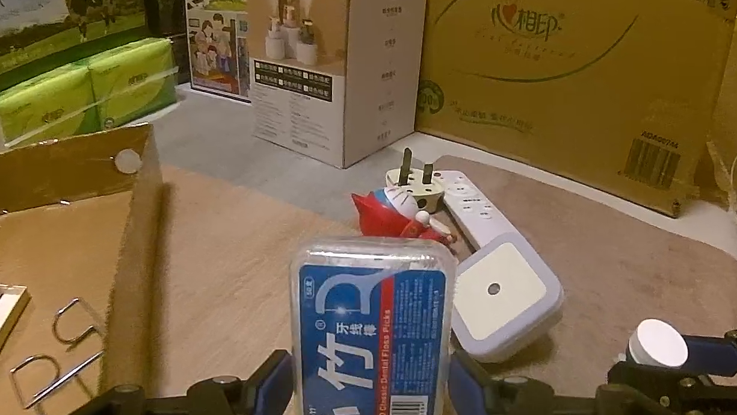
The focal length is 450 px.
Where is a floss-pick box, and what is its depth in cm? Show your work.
Position in the image: (372, 351)
Endpoints: (292, 342), (447, 353)
Size in the image = √((447 − 292)² + (353 − 342)²) = 155 px
Physical size ≈ 5.2 cm
Depth = focal length × physical size / size in the image = 450 × 5.2 / 155 = 15.1 cm
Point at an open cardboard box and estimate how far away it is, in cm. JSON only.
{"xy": [135, 255], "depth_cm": 24.2}
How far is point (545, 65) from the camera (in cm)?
39.5
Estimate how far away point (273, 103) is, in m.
0.437
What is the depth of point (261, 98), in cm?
44.4
